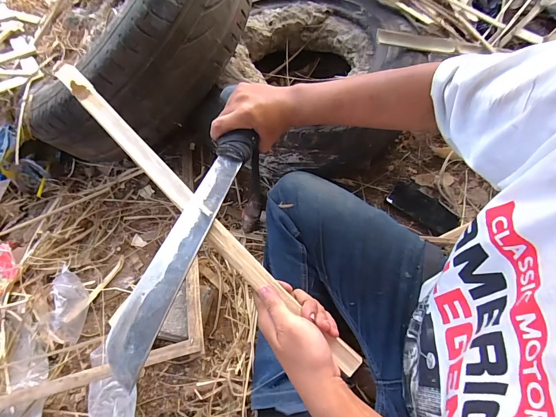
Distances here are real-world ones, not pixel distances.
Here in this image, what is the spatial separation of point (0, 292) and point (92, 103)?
1.556 ft

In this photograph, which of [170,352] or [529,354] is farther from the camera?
[170,352]

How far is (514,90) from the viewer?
30.1 cm

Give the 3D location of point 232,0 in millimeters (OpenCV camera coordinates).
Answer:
(-82, -378, 576)

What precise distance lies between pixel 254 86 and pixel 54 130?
0.411m

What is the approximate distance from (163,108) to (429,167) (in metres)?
0.660

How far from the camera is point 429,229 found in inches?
28.68

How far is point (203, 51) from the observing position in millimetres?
564

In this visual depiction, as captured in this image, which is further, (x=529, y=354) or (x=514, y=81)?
(x=514, y=81)

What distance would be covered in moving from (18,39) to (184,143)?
19.10 inches

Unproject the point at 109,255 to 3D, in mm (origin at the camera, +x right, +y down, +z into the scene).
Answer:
(-357, 99, 674)

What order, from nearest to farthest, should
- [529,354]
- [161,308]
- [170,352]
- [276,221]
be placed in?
1. [529,354]
2. [161,308]
3. [170,352]
4. [276,221]

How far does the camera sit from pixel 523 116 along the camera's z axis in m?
0.284

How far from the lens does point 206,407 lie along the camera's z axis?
0.538 metres

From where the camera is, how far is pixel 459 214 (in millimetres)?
755

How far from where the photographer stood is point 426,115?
42.4cm

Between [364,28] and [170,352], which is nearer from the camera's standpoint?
[170,352]

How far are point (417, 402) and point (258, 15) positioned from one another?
2.977 ft

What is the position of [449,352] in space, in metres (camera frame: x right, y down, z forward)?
(0.187, 0.157, 0.347)

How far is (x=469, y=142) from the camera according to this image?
358 millimetres

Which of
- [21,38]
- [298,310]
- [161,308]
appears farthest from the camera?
[21,38]

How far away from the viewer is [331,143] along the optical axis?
2.031 feet

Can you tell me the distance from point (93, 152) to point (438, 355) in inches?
27.33
